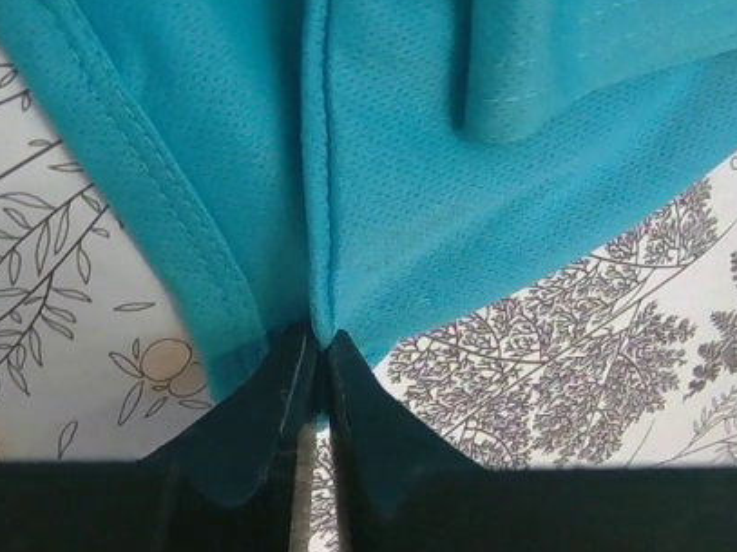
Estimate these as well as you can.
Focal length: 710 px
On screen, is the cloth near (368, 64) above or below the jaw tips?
Above.
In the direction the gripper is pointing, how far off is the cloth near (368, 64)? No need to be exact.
2 centimetres.
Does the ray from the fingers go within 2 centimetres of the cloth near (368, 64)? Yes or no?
No
